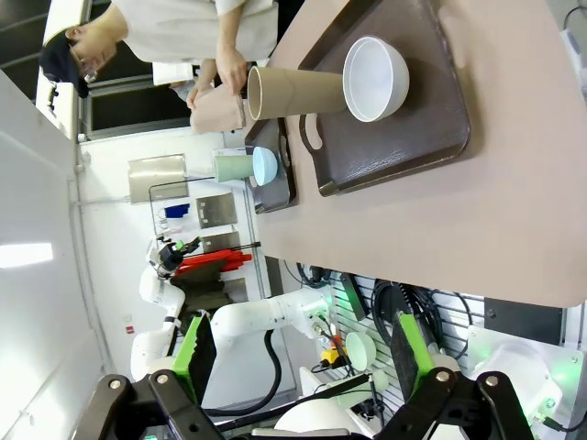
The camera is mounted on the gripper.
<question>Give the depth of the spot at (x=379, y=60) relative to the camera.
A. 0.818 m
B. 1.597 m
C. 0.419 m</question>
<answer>C.</answer>
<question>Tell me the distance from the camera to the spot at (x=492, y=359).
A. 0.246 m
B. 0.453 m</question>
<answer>B.</answer>
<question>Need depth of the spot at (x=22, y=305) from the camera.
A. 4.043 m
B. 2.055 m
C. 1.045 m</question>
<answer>B.</answer>
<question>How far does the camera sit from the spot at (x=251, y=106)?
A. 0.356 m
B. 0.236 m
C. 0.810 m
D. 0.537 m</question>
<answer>D.</answer>
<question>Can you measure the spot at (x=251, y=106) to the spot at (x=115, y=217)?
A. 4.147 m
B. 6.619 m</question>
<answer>A.</answer>
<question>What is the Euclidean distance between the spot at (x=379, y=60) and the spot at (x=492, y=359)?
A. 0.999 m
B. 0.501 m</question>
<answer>B.</answer>
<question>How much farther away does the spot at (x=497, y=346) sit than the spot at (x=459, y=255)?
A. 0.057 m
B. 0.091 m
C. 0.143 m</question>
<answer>B.</answer>
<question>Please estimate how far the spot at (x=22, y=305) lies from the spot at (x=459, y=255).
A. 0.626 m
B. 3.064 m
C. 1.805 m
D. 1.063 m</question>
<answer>B.</answer>
